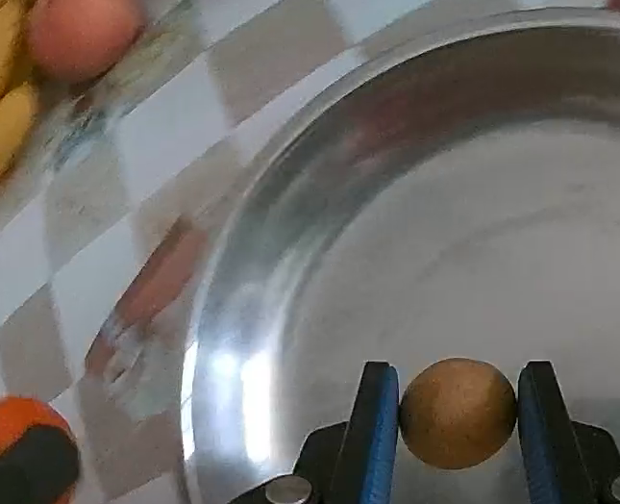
Pixel x=481, y=78 appears at a camera distance of 18.7 centimeters.
Judging by eye, pixel x=69, y=72 is 33.1 centimeters from the camera.
Subtracting the depth of pixel x=140, y=364 from that of pixel x=150, y=140 gives 4.1 centimeters.
